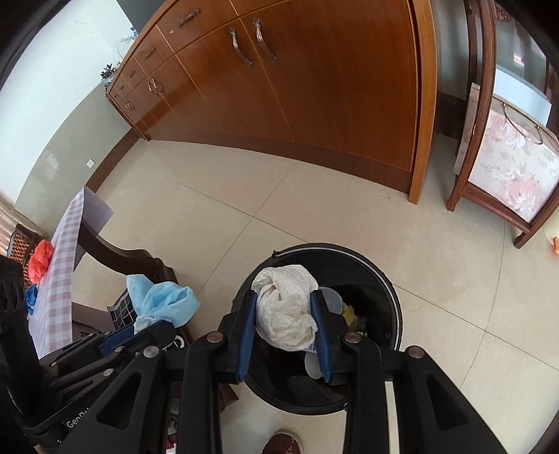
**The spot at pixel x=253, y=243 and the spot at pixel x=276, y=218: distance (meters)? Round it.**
Around 0.11 m.

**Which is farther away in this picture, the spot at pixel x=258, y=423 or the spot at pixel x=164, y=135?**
The spot at pixel x=164, y=135.

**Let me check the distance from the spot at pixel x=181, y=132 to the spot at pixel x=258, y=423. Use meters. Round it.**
Around 1.46 m.

